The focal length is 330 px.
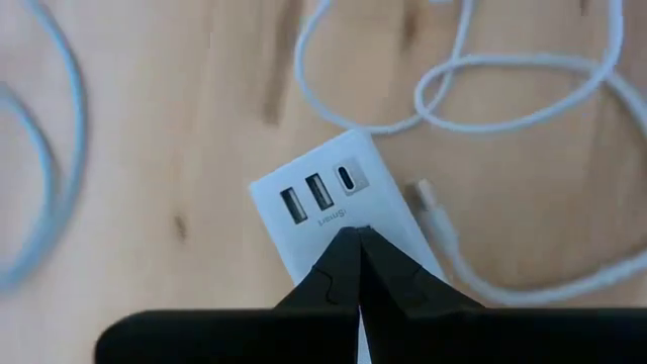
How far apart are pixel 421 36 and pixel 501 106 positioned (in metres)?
0.037

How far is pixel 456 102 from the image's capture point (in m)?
0.113

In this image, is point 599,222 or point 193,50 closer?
point 599,222

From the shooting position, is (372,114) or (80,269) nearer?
(372,114)

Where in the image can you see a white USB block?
[324,197]

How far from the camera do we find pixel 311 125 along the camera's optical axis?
12.2cm

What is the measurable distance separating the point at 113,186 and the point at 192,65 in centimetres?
6.1

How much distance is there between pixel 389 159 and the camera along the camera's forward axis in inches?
4.64

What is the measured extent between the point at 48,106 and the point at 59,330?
0.099 m

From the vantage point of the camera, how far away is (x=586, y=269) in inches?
4.28

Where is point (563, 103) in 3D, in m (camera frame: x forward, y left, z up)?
(0.107, -0.078, 0.027)

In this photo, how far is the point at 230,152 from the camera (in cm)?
12.8

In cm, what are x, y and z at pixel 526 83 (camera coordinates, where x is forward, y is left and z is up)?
(10.9, -6.7, 3.4)

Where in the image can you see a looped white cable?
(475, 91)

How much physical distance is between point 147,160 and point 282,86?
0.211ft

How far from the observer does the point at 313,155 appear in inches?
4.29

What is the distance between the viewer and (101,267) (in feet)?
0.460

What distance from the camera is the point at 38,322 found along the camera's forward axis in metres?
0.147
